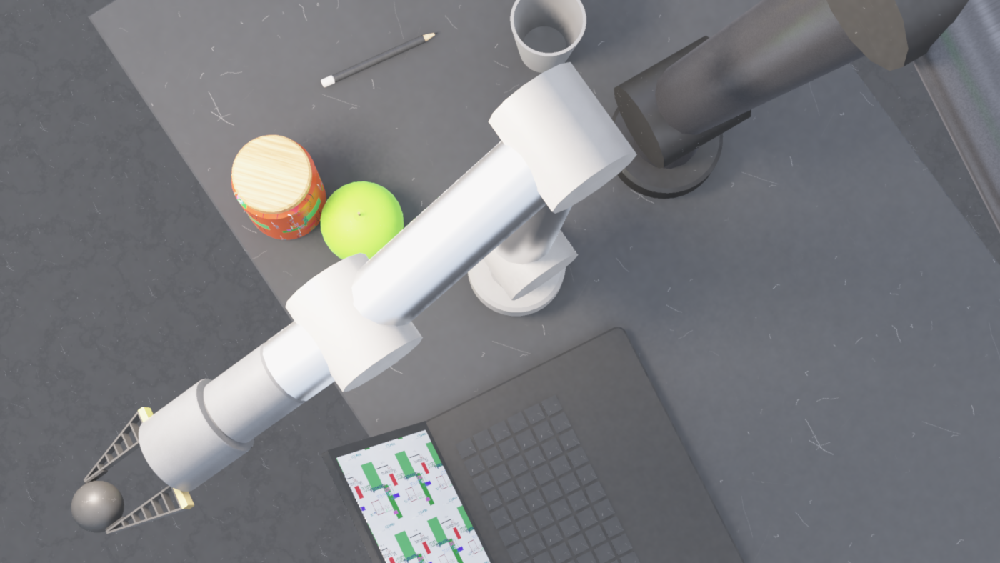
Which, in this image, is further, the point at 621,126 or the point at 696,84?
the point at 621,126

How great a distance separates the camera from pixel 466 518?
1.547m

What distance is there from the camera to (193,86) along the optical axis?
5.373 ft

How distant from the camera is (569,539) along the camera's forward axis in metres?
1.556

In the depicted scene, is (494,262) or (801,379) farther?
(801,379)

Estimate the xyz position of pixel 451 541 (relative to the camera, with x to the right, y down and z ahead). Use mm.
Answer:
(-45, 245, 1497)

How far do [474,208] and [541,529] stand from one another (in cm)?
50.2

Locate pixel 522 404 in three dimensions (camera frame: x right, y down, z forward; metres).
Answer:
(0.022, 0.122, 1.577)

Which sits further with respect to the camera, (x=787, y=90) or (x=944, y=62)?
(x=787, y=90)

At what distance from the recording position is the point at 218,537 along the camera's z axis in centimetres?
244.8

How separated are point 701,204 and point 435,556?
0.457m

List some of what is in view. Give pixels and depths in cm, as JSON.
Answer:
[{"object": "cup", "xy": [547, 31], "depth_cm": 164.9}, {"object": "ball", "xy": [97, 506], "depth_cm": 130.2}]

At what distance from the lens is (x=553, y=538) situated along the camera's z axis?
5.104ft

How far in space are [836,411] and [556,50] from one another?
46.6cm

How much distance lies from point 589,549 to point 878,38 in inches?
31.88

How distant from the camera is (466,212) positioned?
116.0 centimetres

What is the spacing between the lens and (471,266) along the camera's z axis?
1193 mm

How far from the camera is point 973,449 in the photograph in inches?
62.56
